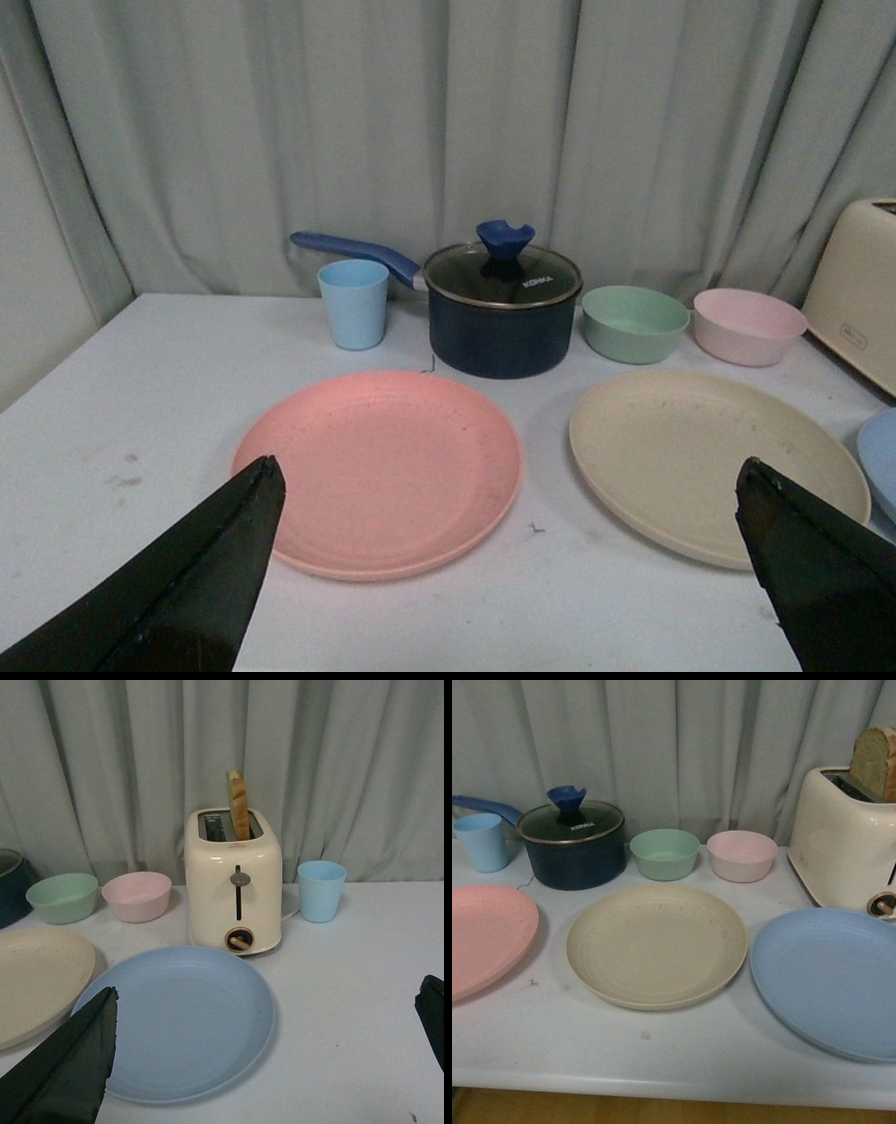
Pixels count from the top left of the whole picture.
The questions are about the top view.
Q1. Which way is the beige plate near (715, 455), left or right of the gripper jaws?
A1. Right

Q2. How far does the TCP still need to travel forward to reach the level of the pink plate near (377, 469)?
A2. 26.9cm

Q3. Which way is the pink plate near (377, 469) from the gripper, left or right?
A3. Left

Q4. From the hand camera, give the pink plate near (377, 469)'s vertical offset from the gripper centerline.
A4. Down 24.9cm

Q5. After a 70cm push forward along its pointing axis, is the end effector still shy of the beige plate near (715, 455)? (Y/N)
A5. N

